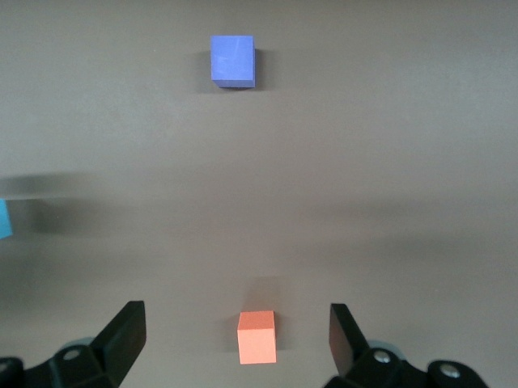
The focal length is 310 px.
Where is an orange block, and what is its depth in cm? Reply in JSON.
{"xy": [256, 336], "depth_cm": 51.4}
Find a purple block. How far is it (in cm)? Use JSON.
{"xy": [232, 61], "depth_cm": 43.9}
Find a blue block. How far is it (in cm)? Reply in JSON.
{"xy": [4, 218], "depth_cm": 54.0}
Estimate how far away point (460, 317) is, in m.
0.565
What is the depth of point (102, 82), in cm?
50.6
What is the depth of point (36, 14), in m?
0.490
